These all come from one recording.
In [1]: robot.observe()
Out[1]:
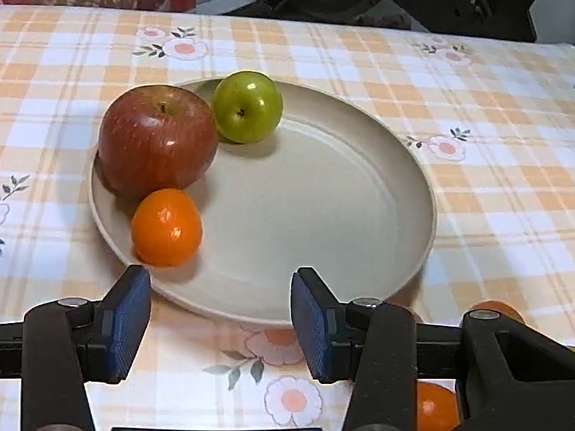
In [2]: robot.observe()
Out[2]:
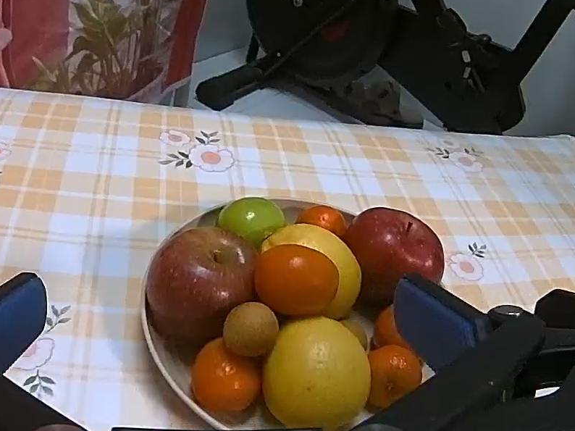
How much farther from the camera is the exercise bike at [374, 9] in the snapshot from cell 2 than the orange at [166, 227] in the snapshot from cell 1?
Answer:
1.040m
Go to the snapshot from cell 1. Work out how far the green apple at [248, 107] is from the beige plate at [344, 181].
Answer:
0.076m
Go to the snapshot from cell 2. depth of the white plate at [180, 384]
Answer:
0.262m
